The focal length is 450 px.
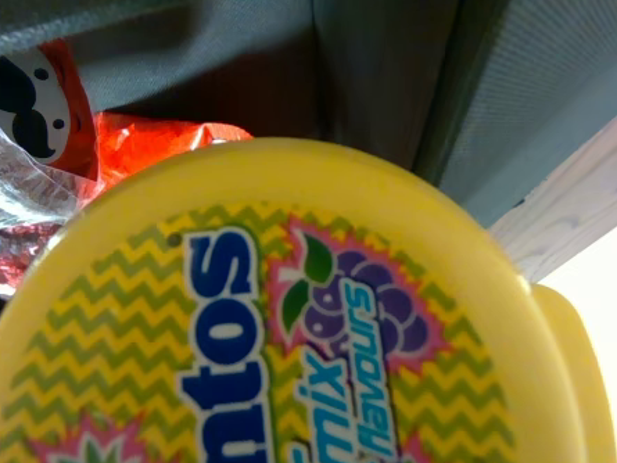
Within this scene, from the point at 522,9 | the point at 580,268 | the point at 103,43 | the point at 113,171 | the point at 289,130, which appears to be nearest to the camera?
the point at 522,9

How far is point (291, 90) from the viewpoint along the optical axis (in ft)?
0.576

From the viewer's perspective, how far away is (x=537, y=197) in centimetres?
35.2

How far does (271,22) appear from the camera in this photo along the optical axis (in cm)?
14.4

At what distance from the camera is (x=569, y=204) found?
385mm

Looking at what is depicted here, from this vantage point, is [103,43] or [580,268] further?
[580,268]

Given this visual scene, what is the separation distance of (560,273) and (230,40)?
1.939 ft

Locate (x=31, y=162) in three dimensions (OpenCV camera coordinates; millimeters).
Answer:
(-51, -13, 78)

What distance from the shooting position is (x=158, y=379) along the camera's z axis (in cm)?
6.0

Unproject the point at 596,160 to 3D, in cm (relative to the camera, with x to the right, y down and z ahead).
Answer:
(19.1, -4.7, 31.5)

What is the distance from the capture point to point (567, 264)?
59.2cm

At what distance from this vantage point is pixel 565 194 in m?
0.362

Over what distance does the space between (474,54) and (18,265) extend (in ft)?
0.550

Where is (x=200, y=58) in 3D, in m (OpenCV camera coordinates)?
(-0.037, -0.058, 0.149)

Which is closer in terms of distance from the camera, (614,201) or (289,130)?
(289,130)

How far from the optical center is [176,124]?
0.533 ft

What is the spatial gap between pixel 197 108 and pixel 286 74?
36mm

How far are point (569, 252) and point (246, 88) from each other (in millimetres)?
499

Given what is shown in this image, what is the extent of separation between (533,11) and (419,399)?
63 millimetres

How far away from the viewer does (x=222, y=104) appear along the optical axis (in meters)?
0.172

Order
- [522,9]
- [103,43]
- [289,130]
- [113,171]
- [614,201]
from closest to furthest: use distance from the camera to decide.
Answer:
[522,9]
[103,43]
[113,171]
[289,130]
[614,201]

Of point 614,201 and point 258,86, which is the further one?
point 614,201
